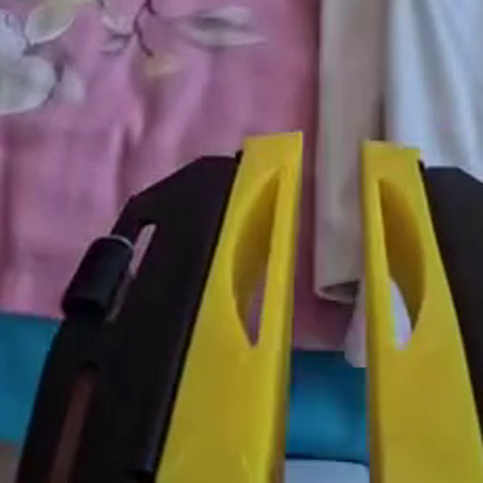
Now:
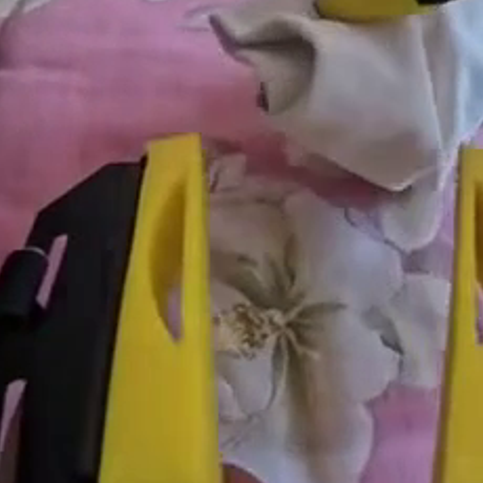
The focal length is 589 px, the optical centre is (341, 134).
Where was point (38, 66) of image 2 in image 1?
out of view
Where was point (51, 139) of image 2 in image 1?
out of view
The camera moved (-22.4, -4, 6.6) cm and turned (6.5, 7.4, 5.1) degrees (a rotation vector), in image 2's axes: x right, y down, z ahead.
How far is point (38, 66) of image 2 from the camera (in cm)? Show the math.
Same point in image 1: out of view, so can't triangulate
Depth ≈ 22.0 cm
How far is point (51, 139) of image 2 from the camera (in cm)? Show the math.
Same point in image 1: out of view, so can't triangulate
Depth ≈ 19.8 cm
